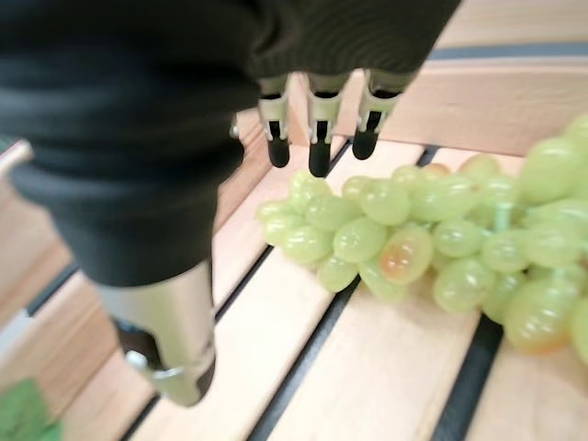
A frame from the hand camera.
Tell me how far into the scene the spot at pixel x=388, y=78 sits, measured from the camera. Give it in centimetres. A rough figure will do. Estimated at 10cm.
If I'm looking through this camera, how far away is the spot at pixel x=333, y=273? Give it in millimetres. The depth is 168mm.
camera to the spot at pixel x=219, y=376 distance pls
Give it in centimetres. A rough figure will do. That's 18cm.
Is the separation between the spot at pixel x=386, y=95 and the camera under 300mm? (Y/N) Y
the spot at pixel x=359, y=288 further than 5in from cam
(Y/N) Y
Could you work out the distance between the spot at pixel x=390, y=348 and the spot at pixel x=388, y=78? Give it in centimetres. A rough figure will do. About 12cm, straight-line.
